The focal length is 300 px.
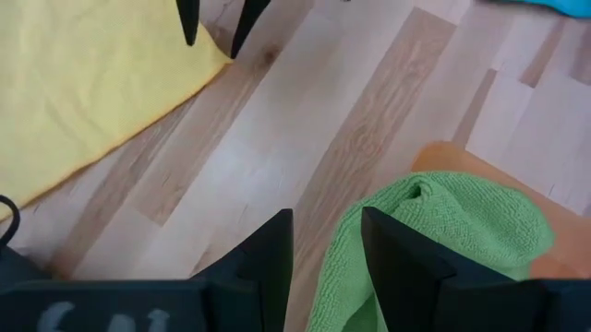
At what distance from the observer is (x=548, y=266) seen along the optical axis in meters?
0.239

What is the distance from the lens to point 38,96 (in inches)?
11.42

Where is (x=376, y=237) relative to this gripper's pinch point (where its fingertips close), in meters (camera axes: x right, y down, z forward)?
(0.013, 0.001, -0.020)

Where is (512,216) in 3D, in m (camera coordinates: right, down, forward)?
(0.130, 0.029, 0.179)

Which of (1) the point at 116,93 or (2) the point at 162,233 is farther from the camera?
(1) the point at 116,93

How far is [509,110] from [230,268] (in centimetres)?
30.0

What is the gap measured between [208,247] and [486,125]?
10.51 inches

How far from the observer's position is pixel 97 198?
26.7 centimetres

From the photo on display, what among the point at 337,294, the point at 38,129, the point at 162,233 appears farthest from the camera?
the point at 38,129

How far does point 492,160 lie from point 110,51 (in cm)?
37.6

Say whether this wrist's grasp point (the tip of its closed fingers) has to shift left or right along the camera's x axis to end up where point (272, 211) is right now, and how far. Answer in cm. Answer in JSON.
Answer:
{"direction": "left", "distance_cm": 3.2}

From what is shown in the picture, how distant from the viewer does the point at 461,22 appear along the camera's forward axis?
288mm

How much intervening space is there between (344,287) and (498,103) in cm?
22.7

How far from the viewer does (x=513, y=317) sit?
0.040 m

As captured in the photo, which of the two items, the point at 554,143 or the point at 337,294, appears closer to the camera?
the point at 337,294

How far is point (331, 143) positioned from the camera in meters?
0.269

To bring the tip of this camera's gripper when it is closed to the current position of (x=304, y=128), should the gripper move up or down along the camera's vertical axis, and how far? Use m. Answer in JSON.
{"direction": "up", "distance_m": 0.056}

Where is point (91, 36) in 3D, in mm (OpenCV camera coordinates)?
(-210, -135, 301)

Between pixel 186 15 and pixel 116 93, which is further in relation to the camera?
pixel 116 93

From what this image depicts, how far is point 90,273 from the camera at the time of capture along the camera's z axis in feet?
0.832

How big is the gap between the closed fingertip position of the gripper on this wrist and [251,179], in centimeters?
16.4

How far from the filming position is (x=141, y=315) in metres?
0.036

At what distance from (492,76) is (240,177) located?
0.250 m

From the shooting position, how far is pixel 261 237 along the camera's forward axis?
0.080 m

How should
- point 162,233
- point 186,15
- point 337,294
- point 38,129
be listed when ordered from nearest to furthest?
1. point 337,294
2. point 186,15
3. point 162,233
4. point 38,129

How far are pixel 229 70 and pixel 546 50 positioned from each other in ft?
0.985

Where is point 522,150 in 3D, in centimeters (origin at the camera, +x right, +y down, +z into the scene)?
(19.6, -1.6, 26.0)
